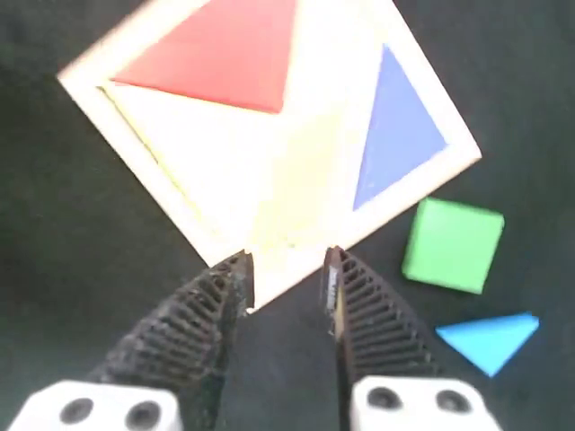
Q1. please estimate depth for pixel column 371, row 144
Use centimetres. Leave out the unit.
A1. 17.0

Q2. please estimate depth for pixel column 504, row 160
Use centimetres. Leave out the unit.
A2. 18.2

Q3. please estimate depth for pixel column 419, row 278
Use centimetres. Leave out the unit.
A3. 18.0

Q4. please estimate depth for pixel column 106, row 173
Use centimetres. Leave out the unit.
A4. 16.8

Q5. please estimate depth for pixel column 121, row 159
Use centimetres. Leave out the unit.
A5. 16.7

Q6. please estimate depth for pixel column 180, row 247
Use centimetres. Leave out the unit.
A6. 17.6

